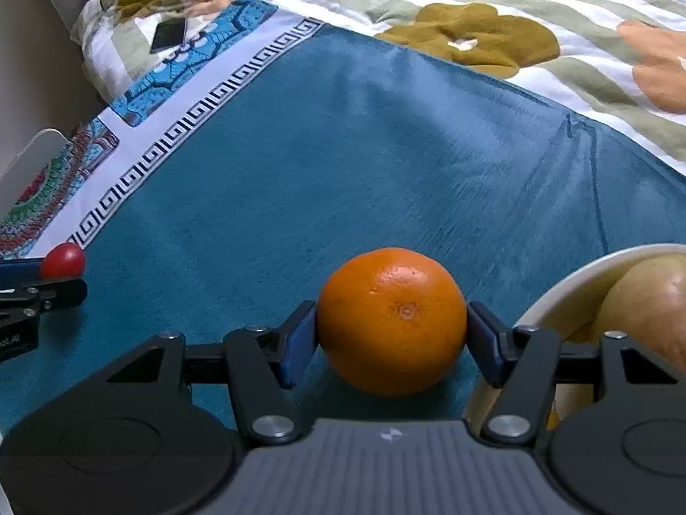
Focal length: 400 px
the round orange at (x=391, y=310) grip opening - 2 inches
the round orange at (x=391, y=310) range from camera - 5 inches
